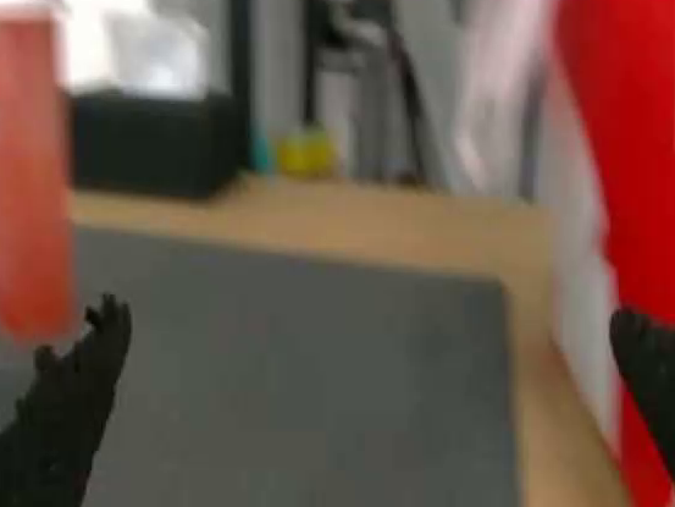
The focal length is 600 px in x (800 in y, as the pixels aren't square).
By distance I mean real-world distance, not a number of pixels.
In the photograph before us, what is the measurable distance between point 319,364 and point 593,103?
0.770ft

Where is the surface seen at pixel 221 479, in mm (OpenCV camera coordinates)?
(-66, 97, 332)

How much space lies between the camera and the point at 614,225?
0.276 meters

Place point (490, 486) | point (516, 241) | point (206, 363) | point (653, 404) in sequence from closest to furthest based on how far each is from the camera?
point (653, 404)
point (490, 486)
point (206, 363)
point (516, 241)

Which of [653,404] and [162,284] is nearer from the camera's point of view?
[653,404]

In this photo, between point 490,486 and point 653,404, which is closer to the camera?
point 653,404

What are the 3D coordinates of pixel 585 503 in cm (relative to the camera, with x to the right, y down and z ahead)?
(13.2, 10.0, 30.9)

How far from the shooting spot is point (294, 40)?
142.0 cm

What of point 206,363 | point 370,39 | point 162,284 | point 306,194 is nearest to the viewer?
point 206,363

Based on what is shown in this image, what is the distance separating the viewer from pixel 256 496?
32.2 cm

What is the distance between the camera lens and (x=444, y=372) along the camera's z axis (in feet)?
1.407

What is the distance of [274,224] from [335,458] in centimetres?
37.6

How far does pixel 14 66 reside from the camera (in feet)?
1.273

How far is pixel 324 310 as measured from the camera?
512 millimetres

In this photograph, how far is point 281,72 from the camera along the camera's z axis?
133.1 centimetres

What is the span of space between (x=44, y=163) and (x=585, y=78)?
1.142ft

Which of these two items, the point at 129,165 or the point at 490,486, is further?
the point at 129,165

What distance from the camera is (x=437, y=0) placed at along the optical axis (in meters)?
2.761

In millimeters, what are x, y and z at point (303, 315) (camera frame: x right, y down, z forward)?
(-29, 40, 502)

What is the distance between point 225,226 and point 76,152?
0.749 ft

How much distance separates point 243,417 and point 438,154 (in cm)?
264.1

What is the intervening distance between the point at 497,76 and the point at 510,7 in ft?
0.072

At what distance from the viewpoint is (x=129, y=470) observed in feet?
1.100
